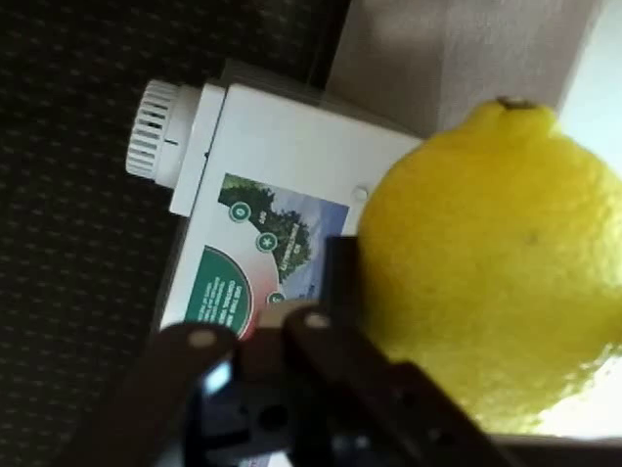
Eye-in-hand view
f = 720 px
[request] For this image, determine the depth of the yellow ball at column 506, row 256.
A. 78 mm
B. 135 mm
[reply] B
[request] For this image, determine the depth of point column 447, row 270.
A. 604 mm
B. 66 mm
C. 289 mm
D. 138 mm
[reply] D
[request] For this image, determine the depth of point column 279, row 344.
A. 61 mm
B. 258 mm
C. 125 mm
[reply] C
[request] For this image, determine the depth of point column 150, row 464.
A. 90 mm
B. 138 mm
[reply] A
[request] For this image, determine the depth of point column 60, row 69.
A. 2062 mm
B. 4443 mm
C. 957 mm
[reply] C
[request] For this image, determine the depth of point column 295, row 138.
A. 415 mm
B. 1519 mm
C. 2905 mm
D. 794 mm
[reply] A
